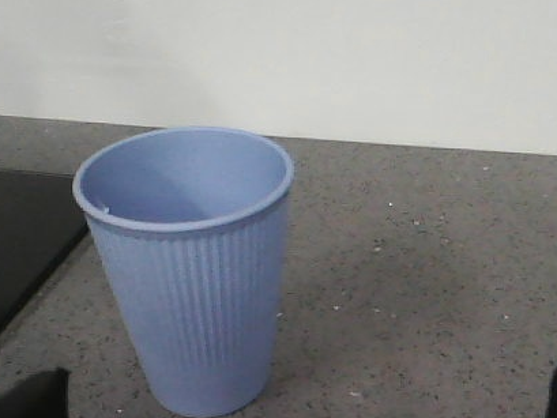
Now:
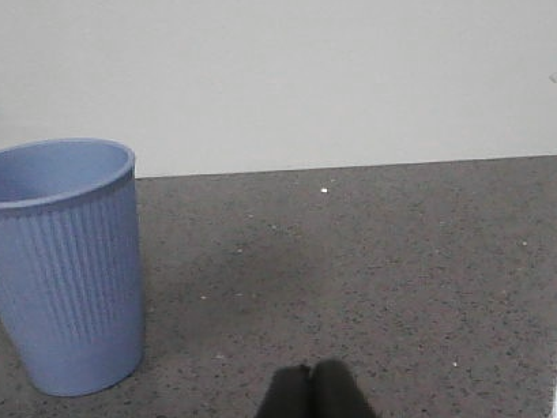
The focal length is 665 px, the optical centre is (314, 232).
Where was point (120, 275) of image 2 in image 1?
[261, 304]
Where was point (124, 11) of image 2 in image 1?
out of view
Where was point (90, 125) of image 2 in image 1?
[225, 74]
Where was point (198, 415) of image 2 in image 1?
out of view
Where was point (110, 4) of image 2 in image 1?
out of view
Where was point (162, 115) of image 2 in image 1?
[303, 70]
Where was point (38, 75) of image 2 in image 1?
[177, 13]
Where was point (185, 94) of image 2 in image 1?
[332, 50]
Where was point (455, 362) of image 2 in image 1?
out of view
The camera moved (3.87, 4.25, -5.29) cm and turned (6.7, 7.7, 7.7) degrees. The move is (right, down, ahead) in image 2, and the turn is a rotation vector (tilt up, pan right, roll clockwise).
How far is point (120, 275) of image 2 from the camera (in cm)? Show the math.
In image 1: (261, 304)
Lens distortion: small
With the camera's turn undone = (261, 304) rotated by (-6.7, -7.7, -7.7) degrees = (184, 399)
Parallax in y = 399 − 275 = 124 px
Pixels from centre = 399 − 232 = 167 px
Depth = (focal length × move down − pixels from centre × move ahead) ÷ parallax = (665 × 4.25 − 167 × (-5.29)) ÷ 124 = (2826.25 − (-883.43)) ÷ 124 = 3709.68 ÷ 124 = 29.9 cm
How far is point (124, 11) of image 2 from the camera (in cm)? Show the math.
In image 1: out of view, so can't triangulate
Estimated depth ≈ 52.9 cm
